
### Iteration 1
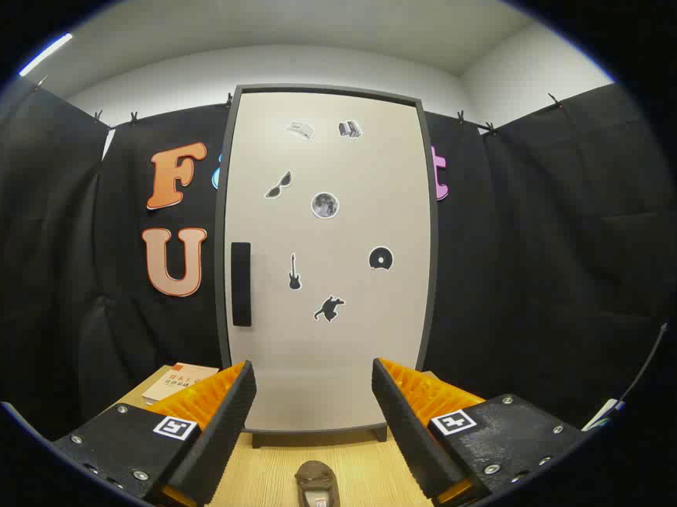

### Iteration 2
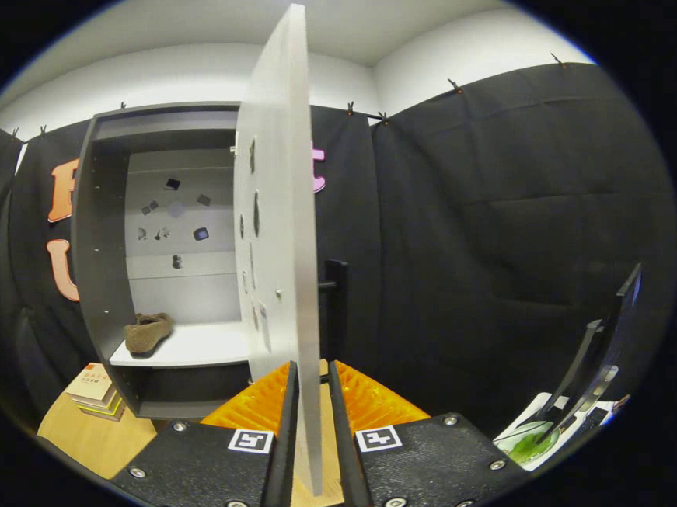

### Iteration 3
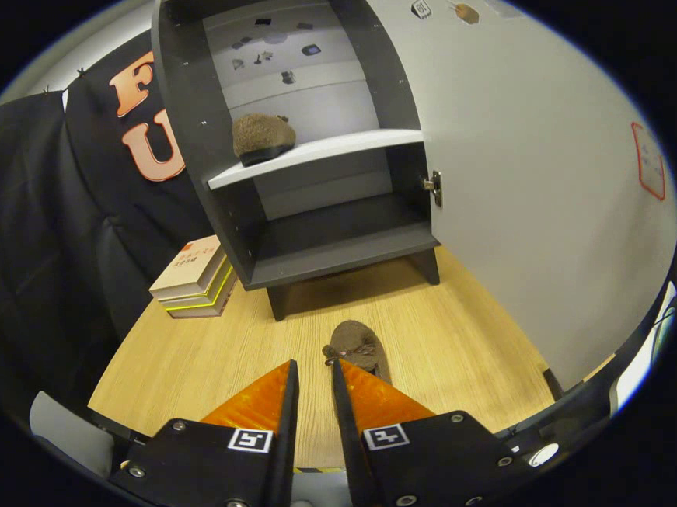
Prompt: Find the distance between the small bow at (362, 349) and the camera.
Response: 29.3 cm

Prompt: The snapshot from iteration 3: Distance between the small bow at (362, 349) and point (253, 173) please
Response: 30.1 cm

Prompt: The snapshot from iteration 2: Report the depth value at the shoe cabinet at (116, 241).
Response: 46.5 cm

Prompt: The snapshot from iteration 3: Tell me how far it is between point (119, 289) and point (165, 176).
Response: 54.3 cm

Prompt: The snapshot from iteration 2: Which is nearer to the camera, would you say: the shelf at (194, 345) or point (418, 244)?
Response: the shelf at (194, 345)

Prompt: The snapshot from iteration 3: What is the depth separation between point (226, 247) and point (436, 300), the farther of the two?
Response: 7.7 cm

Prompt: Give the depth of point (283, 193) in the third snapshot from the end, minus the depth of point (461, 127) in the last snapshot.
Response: 14.1 cm

